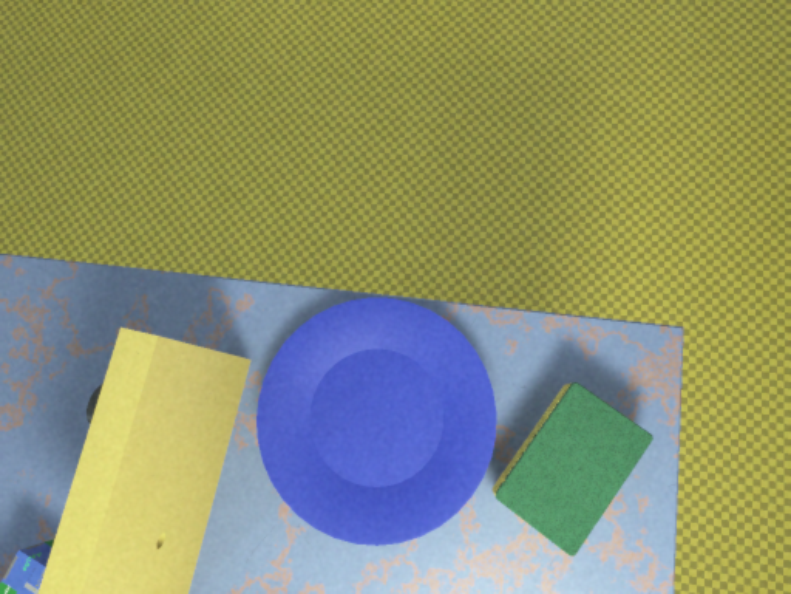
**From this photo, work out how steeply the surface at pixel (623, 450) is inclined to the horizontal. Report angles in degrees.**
0 degrees

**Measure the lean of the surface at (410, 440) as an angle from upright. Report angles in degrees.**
90 degrees

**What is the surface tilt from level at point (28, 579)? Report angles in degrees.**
0 degrees

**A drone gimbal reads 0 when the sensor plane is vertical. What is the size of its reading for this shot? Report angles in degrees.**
77 degrees

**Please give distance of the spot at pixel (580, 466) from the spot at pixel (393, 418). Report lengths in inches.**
6.2 inches

